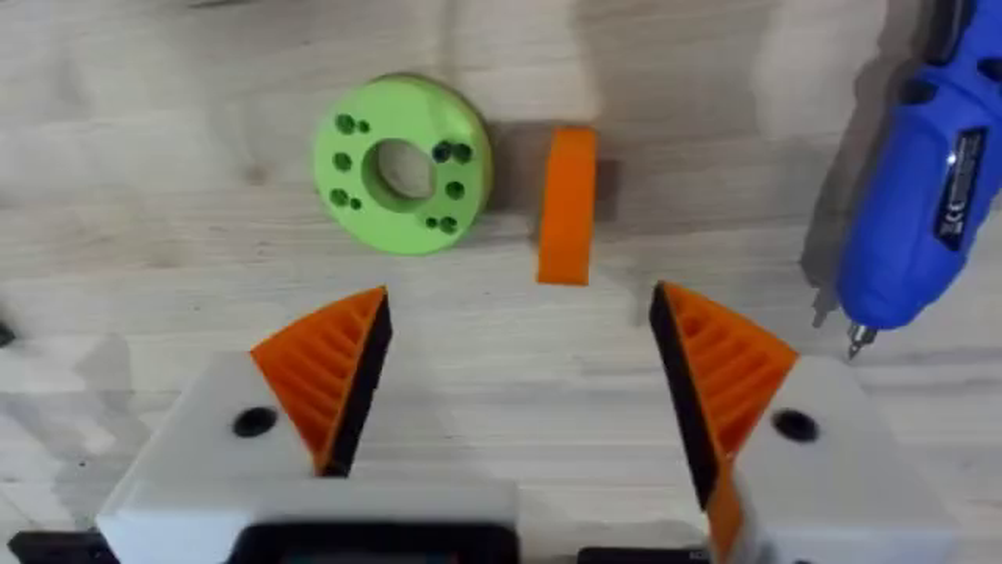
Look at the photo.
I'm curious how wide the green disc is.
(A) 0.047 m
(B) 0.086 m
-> (B)
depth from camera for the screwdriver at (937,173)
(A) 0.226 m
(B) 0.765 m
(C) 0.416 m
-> (A)
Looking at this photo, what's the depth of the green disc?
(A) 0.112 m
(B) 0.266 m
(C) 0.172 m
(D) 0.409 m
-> (B)
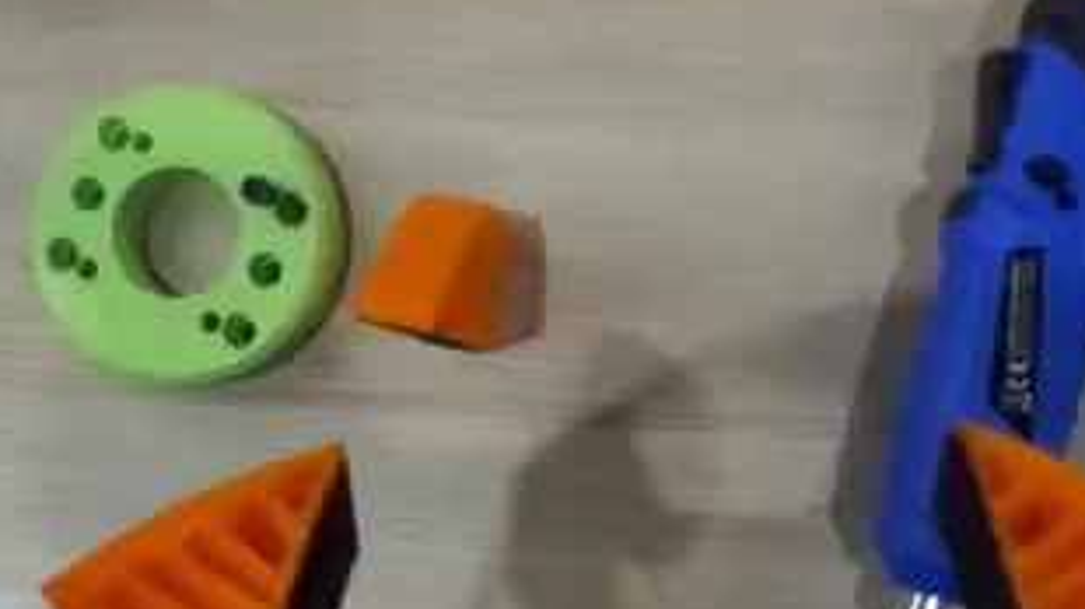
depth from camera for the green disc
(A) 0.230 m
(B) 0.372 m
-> (B)
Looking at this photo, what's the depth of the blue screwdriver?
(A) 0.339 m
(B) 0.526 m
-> (A)
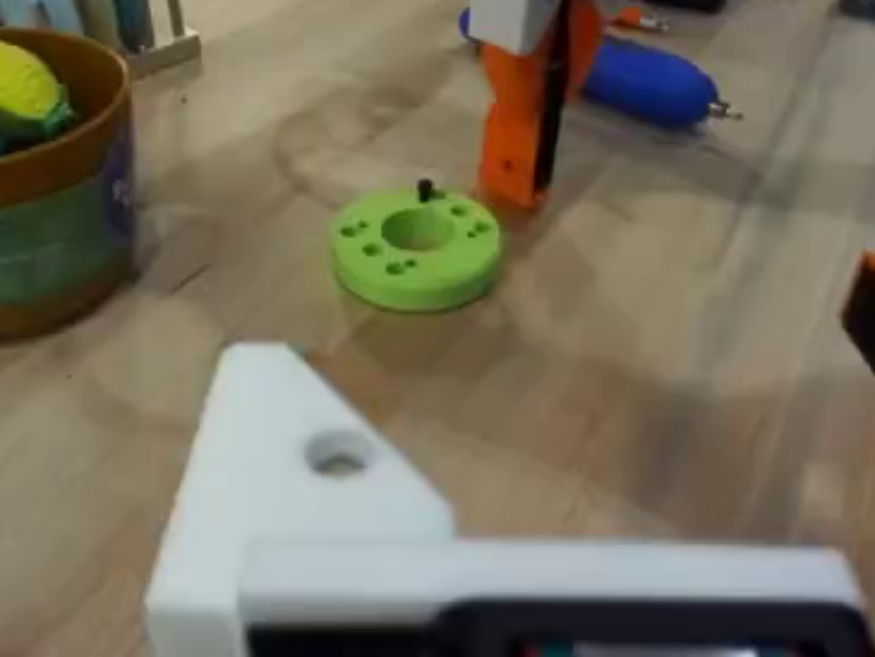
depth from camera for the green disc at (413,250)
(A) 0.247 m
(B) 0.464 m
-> (B)
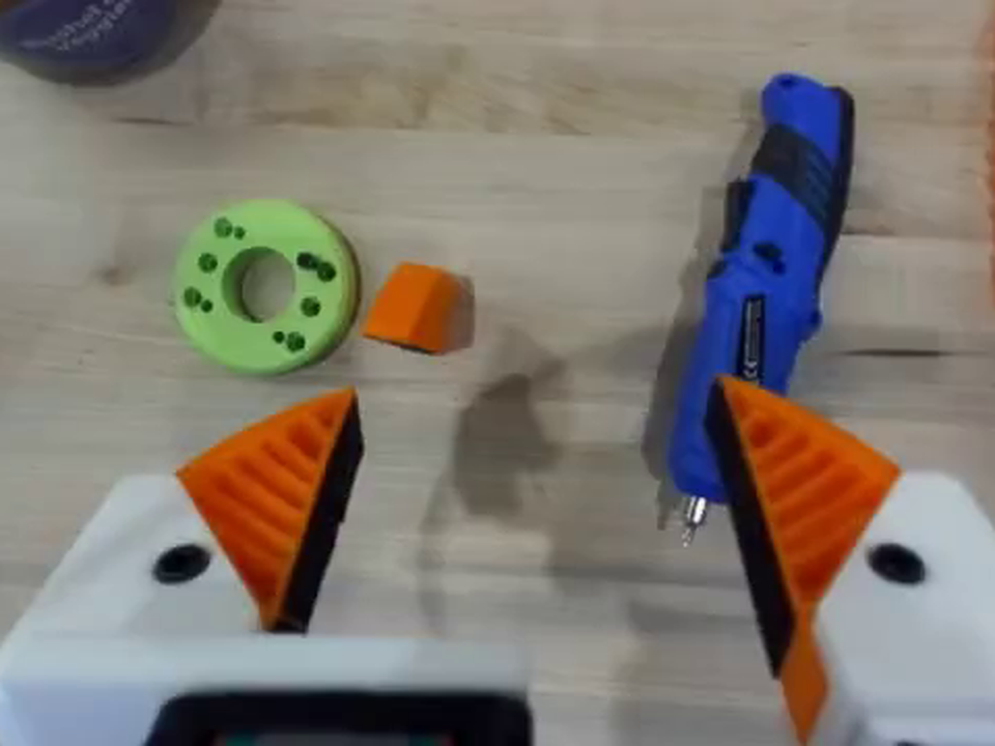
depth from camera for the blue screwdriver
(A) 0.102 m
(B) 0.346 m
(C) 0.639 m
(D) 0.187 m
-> (B)
